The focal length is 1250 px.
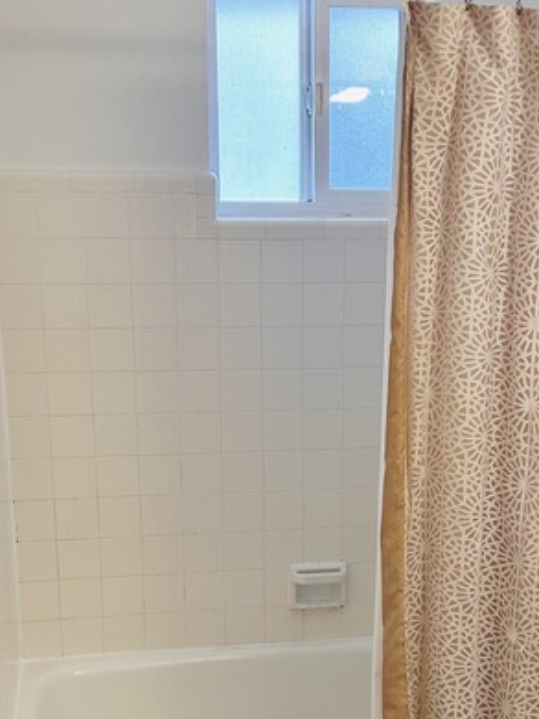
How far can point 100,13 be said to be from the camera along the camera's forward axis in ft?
11.0

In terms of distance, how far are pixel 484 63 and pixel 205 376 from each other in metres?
1.27

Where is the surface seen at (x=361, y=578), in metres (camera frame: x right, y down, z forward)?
(0.27, 0.64, 3.64)

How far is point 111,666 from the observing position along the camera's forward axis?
11.2 ft

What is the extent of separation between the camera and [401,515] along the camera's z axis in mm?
2597

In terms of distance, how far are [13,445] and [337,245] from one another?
1.03 m

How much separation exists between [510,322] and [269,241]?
102 cm

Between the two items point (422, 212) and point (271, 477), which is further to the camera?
point (271, 477)

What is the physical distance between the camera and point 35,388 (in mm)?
3381

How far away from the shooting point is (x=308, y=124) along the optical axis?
3.51 metres

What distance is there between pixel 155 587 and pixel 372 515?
658 mm

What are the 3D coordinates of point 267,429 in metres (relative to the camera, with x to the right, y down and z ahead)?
(0.00, 0.20, 3.52)

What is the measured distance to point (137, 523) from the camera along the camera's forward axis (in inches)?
137

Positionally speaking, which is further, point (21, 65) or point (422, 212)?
point (21, 65)

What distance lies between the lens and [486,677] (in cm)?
270

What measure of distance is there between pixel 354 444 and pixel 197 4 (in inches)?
48.4

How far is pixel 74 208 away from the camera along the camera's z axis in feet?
11.0

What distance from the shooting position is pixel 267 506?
3545mm

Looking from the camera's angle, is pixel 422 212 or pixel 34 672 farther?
pixel 34 672

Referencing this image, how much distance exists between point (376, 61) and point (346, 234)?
0.47m

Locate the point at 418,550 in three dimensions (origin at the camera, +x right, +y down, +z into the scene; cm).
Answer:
(32, 41, 263)
